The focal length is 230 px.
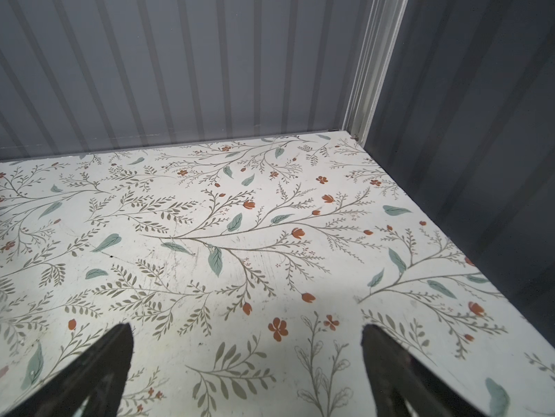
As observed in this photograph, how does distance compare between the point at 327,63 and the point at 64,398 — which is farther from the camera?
the point at 327,63

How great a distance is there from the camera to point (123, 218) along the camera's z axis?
0.875ft

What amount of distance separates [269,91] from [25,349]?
43.7 cm

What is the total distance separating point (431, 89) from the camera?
346mm

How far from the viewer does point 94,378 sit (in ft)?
0.22

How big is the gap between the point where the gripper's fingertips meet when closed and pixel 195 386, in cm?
10.7

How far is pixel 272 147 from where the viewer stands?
404 millimetres

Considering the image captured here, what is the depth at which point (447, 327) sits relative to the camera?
0.22 m

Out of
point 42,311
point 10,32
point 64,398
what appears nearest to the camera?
point 64,398

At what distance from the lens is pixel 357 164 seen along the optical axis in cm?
38.6

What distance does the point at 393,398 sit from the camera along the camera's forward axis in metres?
0.09

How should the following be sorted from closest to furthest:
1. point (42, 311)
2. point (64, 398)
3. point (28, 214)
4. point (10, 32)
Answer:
1. point (64, 398)
2. point (42, 311)
3. point (28, 214)
4. point (10, 32)

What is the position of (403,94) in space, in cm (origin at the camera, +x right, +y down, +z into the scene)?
(19.7, -17.0, 39.6)

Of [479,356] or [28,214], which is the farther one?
[28,214]

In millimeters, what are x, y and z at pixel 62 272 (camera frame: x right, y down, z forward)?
(-217, 60, 211)

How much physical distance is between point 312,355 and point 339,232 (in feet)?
0.43

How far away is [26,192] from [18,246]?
0.11 m

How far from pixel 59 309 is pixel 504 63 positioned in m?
0.48

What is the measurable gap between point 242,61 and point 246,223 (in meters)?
0.27

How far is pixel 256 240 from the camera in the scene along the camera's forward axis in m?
0.26

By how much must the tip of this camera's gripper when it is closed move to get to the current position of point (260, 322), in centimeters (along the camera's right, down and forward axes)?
(-0.4, 4.0, 10.3)

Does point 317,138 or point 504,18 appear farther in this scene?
point 317,138

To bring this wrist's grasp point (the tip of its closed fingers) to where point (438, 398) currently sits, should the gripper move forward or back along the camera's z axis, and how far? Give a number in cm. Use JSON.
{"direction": "back", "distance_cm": 2.8}

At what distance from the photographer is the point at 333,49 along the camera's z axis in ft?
1.32

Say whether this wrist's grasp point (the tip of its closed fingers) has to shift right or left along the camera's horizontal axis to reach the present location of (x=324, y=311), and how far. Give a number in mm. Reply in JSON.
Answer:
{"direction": "right", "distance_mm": 51}

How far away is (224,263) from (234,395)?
0.10 m

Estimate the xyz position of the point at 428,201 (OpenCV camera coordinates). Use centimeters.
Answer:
(21.3, -1.0, 36.5)
